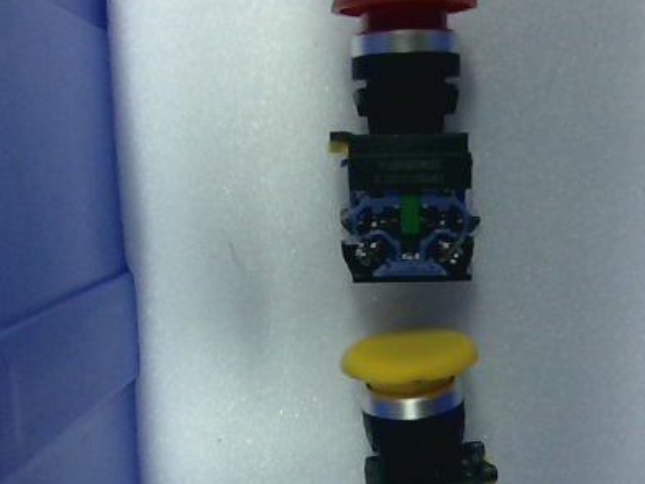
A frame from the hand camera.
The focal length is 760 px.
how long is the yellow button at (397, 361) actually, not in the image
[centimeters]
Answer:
3.8cm
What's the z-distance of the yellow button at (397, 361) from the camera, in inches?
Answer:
8.3in
